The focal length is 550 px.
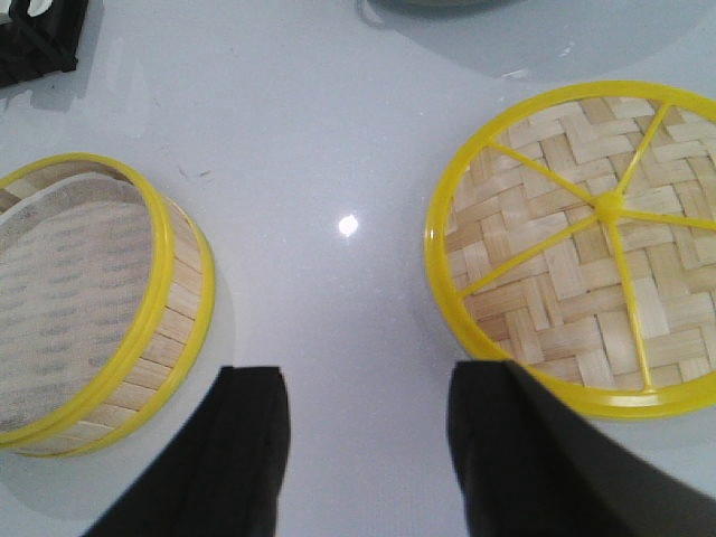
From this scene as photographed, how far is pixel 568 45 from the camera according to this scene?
42.6cm

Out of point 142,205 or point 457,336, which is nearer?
point 457,336

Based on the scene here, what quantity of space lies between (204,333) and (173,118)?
0.727ft

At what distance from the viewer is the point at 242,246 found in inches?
17.13

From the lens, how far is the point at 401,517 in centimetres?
32.7

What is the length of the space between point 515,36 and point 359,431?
326 mm

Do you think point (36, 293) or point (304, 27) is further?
point (304, 27)

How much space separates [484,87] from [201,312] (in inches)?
10.84

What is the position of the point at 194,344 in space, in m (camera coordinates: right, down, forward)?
(-0.115, 0.064, 0.397)

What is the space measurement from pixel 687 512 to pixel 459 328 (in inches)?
11.17

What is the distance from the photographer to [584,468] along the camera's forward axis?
0.071 metres

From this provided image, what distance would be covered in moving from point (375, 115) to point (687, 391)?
291mm

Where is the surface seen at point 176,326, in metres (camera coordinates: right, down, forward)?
(-0.123, 0.049, 0.381)

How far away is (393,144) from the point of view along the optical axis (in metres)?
0.434

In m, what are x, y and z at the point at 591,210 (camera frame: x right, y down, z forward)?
(0.139, -0.026, 0.325)

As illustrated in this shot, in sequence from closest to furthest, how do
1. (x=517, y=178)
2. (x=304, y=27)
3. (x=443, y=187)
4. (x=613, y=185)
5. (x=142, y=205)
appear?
1. (x=613, y=185)
2. (x=517, y=178)
3. (x=443, y=187)
4. (x=142, y=205)
5. (x=304, y=27)

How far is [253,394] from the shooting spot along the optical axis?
3.73 inches

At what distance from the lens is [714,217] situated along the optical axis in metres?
0.311

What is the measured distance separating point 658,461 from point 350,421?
0.177 metres

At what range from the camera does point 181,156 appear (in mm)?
492

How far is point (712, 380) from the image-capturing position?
290mm

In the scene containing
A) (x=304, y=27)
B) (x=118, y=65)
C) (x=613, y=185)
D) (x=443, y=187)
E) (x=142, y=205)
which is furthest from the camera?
(x=118, y=65)

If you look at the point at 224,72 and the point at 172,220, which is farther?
the point at 224,72
